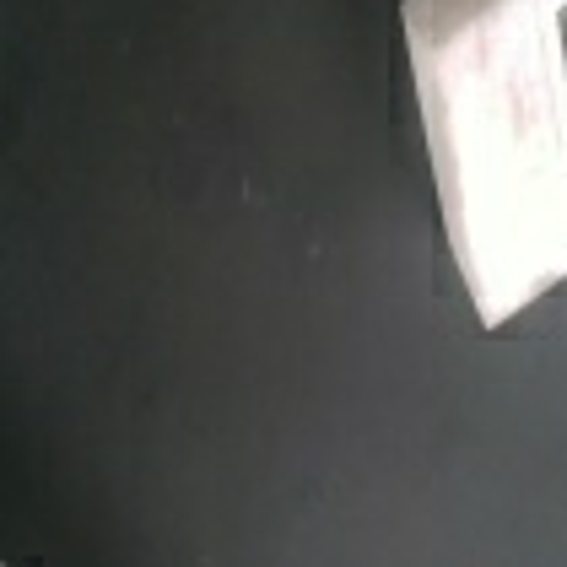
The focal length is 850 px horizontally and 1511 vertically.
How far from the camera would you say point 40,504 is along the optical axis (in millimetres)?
177

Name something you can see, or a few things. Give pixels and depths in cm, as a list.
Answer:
- table (229,288): 17.1 cm

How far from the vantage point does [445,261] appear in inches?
6.78

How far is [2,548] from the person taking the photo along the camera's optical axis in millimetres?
178

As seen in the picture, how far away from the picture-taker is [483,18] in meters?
0.136

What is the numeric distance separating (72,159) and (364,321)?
5.9 centimetres

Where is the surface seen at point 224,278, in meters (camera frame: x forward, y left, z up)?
(0.171, 0.012, 0.001)

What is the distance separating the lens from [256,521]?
0.588 ft

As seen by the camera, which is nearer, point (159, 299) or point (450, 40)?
point (450, 40)

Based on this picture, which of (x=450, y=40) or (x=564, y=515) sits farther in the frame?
(x=564, y=515)

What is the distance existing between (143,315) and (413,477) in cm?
5.9

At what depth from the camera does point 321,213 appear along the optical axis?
0.170 metres

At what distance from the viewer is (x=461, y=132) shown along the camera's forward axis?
13.8cm

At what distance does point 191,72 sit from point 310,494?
0.055m

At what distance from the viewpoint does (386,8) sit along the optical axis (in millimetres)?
163

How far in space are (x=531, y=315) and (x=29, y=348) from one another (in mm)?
102

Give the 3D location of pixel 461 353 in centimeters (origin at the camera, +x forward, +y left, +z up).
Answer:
(17.6, -3.7, -0.8)

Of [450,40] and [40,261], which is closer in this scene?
[450,40]
